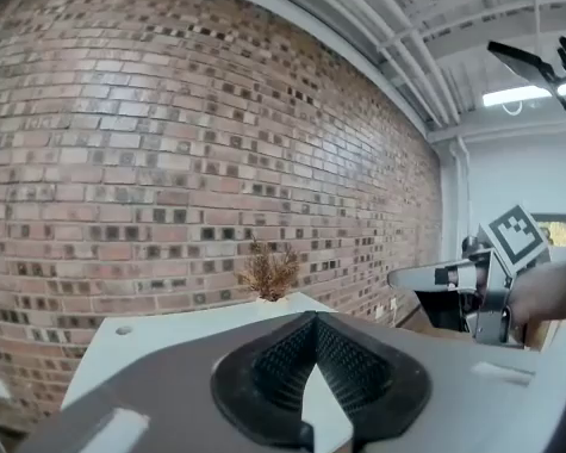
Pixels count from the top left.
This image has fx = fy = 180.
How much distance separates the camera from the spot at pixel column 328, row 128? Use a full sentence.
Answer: Looking through the camera, the spot at pixel column 328, row 128 is about 36.6 inches away.
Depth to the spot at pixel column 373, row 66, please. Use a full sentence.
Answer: The distance from the camera to the spot at pixel column 373, row 66 is 47.6 inches.
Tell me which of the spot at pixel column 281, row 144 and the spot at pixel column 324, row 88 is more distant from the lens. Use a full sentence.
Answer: In this photo, of the spot at pixel column 281, row 144 and the spot at pixel column 324, row 88, the more distant one is the spot at pixel column 324, row 88.
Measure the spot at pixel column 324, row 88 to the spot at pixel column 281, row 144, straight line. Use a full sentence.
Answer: The spot at pixel column 324, row 88 and the spot at pixel column 281, row 144 are 21.2 inches apart.
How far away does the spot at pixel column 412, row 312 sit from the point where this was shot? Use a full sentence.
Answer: From the viewpoint of this photo, the spot at pixel column 412, row 312 is 65.2 inches away.
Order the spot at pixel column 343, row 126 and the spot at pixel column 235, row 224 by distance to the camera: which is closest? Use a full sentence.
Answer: From the camera's viewpoint, the closer of the spot at pixel column 343, row 126 and the spot at pixel column 235, row 224 is the spot at pixel column 235, row 224.
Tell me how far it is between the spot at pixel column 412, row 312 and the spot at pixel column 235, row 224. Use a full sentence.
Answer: The straight-line distance between the spot at pixel column 412, row 312 and the spot at pixel column 235, row 224 is 86.4 inches.
